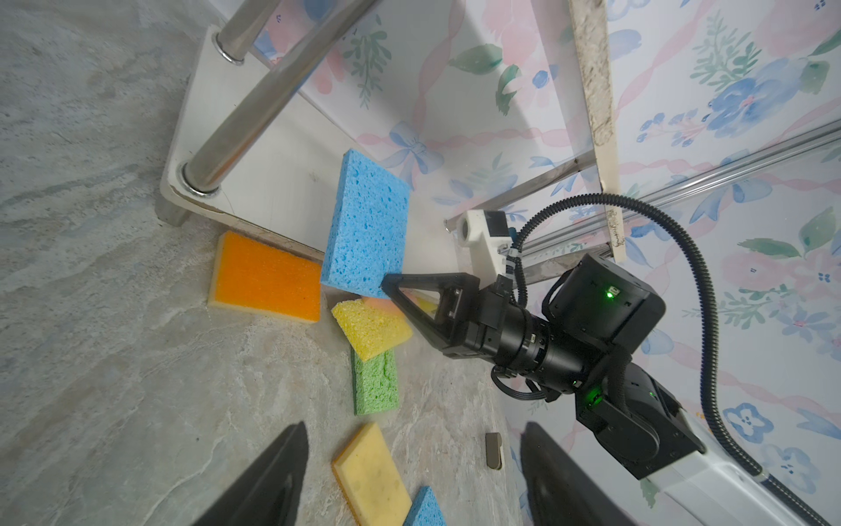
Would the tan-yellow sponge at <375, 327> have a bigger row number than the blue sponge at <366, 243> in an image array where row 0 is the top? Answer in JSON. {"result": "yes"}
Would the tan-yellow sponge at <375, 327> need a longer hook than the blue sponge at <366, 243> to pull it in to the camera? Answer in JSON. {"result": "yes"}
Turn the image a quarter turn anticlockwise: which of the tan-yellow sponge at <375, 327> or the blue sponge at <366, 243> is then nearer the right-hand edge? Answer in JSON. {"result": "the tan-yellow sponge"}
Under the convention that brightness falls off with distance from the lens in a depth image, which object shows up more brightly, the blue sponge at <366, 243> or the tan-yellow sponge at <375, 327>? Answer in JSON. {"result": "the blue sponge"}
